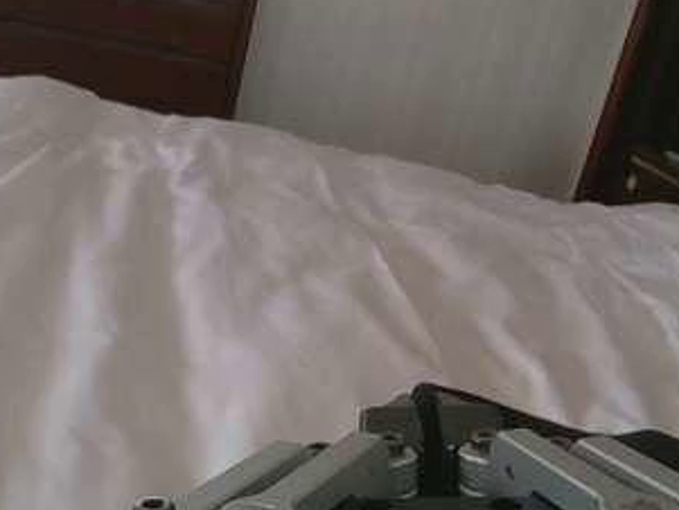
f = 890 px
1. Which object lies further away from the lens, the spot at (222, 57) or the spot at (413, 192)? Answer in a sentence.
The spot at (222, 57) is farther.
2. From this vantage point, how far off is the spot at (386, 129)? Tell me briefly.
3.5 metres or so.
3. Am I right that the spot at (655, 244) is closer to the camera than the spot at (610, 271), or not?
No
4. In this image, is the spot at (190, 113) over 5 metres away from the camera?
No
